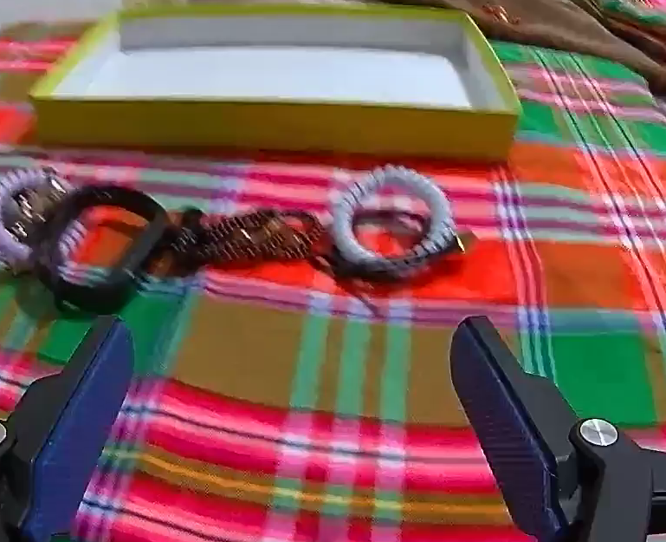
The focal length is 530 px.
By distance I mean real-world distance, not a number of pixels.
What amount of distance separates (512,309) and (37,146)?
27.4cm

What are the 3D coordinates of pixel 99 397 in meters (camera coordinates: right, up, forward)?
(-0.044, -0.026, 0.094)

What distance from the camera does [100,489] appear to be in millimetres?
147

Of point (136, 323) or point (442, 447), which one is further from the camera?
point (136, 323)

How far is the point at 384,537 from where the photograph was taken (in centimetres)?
14.7

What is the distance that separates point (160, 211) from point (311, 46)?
0.218 metres

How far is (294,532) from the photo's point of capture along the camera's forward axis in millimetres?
147

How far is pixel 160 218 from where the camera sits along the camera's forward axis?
0.721 ft

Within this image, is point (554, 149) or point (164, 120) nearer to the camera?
point (164, 120)

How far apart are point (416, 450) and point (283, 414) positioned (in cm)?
4.6

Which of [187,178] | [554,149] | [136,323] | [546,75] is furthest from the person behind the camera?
[546,75]

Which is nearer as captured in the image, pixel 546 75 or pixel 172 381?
pixel 172 381

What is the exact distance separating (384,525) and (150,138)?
228 millimetres

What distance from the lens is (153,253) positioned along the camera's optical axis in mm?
211

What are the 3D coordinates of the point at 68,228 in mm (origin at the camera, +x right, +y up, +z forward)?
(-118, 16, 219)

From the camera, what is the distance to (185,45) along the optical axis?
376 millimetres

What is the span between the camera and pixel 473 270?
0.736 ft

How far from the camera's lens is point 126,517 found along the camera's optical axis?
0.464ft

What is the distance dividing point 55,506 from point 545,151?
29.8 cm

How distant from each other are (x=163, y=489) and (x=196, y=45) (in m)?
0.335

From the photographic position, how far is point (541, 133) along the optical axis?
1.000ft

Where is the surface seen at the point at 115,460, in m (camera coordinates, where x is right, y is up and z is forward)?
(-0.068, -0.063, 0.154)

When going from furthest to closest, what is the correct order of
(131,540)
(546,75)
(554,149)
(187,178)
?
(546,75)
(554,149)
(187,178)
(131,540)
